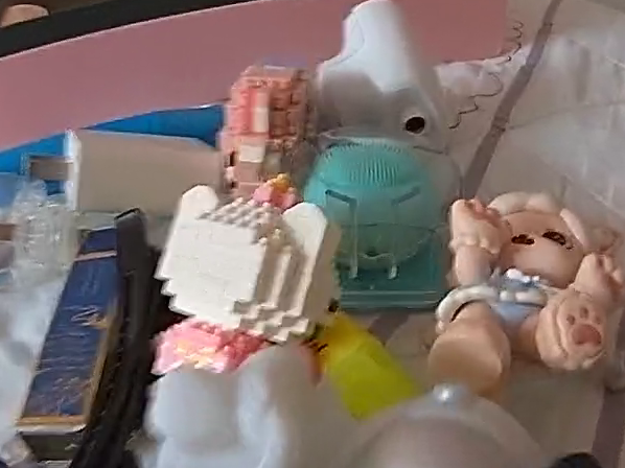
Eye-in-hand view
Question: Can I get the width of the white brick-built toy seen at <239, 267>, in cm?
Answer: 2.9 centimetres

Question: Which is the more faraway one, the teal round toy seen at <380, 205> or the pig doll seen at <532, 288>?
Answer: the teal round toy

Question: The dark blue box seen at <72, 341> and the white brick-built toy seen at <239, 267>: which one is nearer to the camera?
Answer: the white brick-built toy

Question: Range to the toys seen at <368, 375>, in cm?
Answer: 14.1 centimetres

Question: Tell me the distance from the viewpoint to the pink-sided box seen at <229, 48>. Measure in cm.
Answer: 28.5 centimetres

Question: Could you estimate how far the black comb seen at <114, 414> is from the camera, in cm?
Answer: 14.2 centimetres

